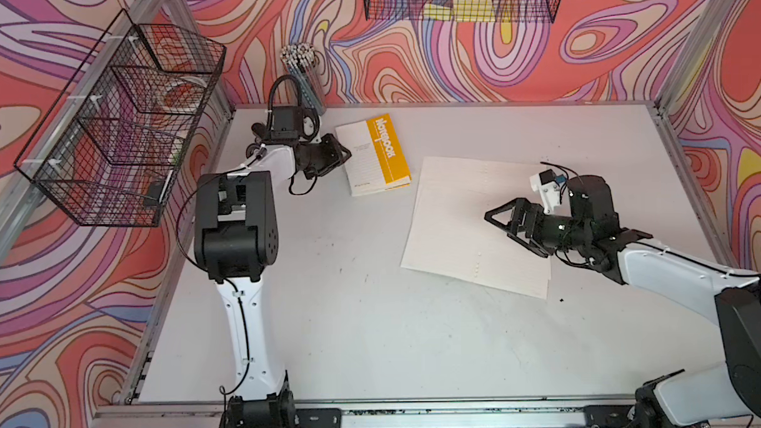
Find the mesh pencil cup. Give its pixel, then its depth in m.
(301, 58), 1.067 m
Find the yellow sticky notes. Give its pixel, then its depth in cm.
(460, 9), 83.7 cm
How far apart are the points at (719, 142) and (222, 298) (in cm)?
104.8
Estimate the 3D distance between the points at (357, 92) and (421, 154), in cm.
27.0
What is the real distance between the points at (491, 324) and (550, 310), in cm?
12.2
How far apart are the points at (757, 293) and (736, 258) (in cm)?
59.1
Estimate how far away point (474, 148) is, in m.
1.130
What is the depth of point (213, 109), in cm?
120.7
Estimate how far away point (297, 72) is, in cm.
108.0
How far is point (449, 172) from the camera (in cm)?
107.4
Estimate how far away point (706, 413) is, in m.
0.566
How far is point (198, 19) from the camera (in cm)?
104.5
